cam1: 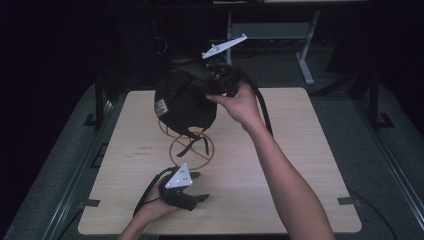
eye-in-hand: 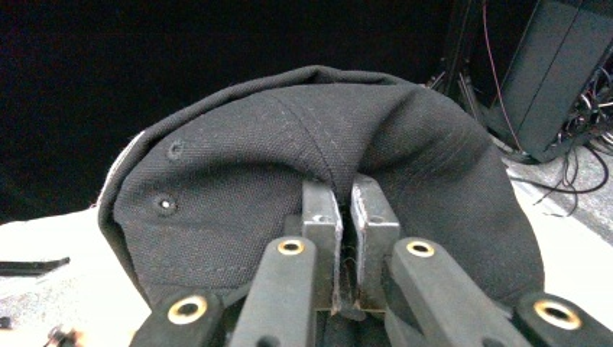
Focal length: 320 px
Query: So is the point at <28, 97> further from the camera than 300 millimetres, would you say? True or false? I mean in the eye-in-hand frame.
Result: true
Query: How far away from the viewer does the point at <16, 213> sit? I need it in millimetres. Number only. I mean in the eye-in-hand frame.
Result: 1048
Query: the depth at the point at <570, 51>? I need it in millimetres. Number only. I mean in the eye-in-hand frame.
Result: 1046
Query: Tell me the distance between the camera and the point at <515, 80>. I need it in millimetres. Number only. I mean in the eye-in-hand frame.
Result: 1246
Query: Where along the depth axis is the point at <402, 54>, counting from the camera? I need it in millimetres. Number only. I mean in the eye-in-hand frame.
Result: 1262
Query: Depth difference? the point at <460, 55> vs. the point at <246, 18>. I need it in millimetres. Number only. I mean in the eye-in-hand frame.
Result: 379
